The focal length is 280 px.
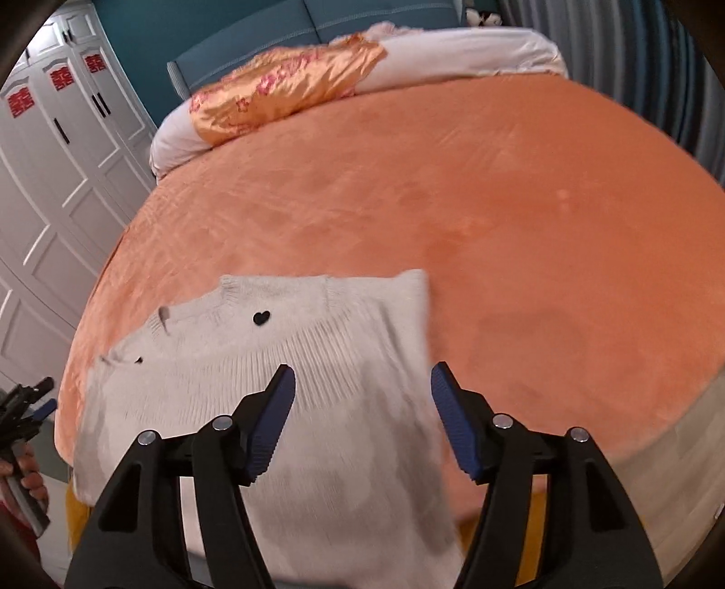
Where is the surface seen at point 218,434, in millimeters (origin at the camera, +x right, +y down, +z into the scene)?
(-42, 40, 67)

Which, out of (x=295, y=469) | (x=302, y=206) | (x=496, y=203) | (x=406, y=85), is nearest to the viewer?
(x=295, y=469)

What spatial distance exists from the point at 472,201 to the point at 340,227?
6.16 inches

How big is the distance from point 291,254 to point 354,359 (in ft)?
0.552

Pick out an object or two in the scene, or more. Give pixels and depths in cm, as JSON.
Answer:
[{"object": "cream knit cardigan", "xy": [245, 374], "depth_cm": 22.1}, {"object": "orange bed", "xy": [498, 217], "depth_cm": 26.6}]

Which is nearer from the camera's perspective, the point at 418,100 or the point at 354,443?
the point at 354,443

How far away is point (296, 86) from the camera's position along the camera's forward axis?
68.7 cm

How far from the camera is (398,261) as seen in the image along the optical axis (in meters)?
0.266

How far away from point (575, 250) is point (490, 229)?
9.3 cm

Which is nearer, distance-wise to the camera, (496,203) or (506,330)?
(506,330)

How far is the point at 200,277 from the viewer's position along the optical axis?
0.356m

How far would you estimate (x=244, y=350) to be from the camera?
0.779 ft

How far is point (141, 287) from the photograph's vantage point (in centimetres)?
41.2

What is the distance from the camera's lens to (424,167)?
356mm

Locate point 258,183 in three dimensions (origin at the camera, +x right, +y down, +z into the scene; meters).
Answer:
(-0.202, -0.216, 0.483)

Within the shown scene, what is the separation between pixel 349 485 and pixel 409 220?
257mm

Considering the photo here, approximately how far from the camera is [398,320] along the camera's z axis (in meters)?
0.214

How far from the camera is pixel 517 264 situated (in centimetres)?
22.7
